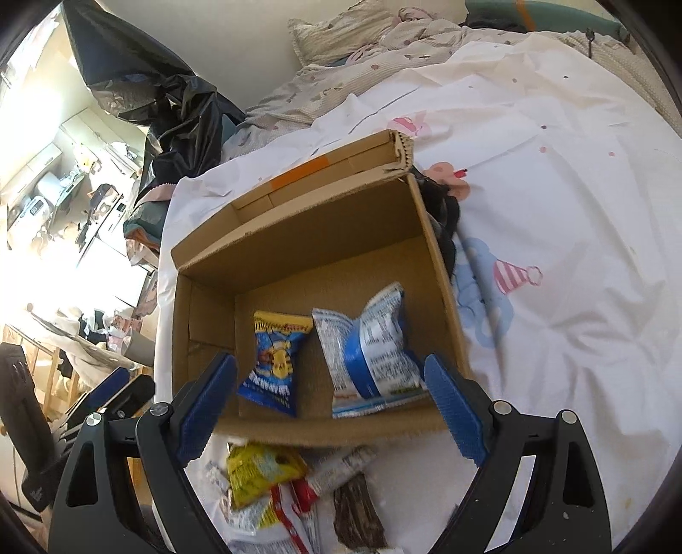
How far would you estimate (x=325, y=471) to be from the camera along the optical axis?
0.624 feet

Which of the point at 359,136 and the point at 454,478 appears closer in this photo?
the point at 454,478

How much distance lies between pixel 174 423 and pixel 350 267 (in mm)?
246

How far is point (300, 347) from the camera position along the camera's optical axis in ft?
0.92

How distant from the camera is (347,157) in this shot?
13.38 inches

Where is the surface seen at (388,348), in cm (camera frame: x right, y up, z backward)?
(4.5, -5.1, -19.7)

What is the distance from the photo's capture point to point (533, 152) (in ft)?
0.75

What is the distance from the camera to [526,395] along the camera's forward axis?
15.3 cm

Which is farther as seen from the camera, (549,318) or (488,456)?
(549,318)

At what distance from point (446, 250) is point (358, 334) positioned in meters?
0.12

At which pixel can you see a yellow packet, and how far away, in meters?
(260, 469), 0.190 meters

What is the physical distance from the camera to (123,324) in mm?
1698

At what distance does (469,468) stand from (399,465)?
0.202 ft

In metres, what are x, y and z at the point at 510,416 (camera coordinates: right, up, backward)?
(0.058, -0.043, -0.061)

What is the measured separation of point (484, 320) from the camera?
0.689ft

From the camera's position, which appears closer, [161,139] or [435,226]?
[435,226]

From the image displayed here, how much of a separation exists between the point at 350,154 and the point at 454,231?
0.18 meters

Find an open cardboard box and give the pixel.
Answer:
[435,264]

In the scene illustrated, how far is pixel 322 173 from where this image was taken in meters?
0.36
